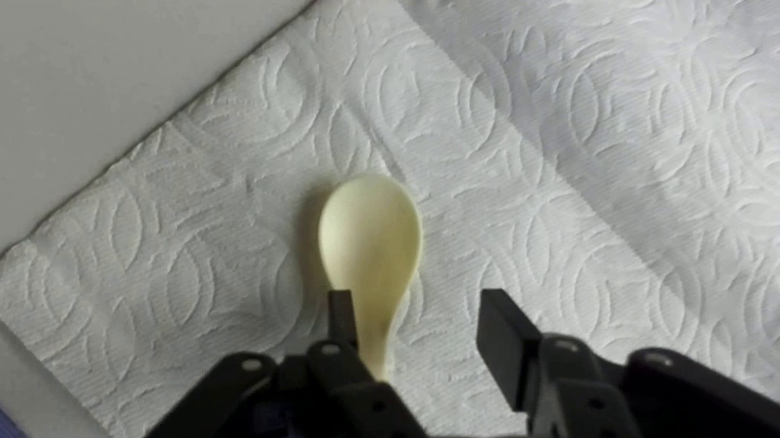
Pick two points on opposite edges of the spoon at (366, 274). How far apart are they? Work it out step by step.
True span ≈ 3.2 cm
Edge pixels: (320, 263), (409, 285)
Apparent span = √((409 - 320)² + (285 - 263)²) = 92 px
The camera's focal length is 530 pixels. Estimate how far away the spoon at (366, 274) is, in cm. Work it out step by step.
Depth = focal length · true span / apparent span = 530 · 3.2 / 92 = 18.4 cm
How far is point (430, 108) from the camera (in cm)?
19.9
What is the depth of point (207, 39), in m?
0.191
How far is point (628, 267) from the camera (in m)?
0.203
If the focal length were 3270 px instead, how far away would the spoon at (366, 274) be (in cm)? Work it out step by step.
Depth = focal length · true span / apparent span = 3270 · 3.2 / 92 = 113.7 cm
